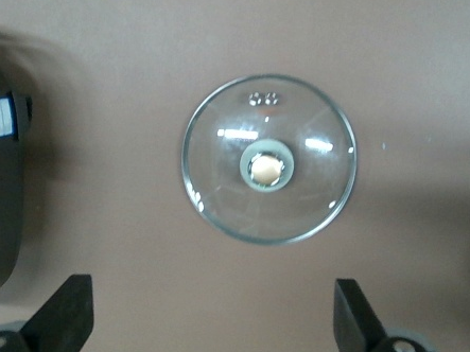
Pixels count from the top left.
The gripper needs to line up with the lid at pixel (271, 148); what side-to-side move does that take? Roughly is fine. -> Around 5 centimeters to the right.
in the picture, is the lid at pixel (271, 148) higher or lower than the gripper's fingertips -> In the picture, the lid at pixel (271, 148) appears higher than the gripper's fingertips.
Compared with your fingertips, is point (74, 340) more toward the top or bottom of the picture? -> Point (74, 340) is nearer the bottom of the picture than the fingertips.
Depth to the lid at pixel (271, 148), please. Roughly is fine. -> I'd say 53 centimeters.
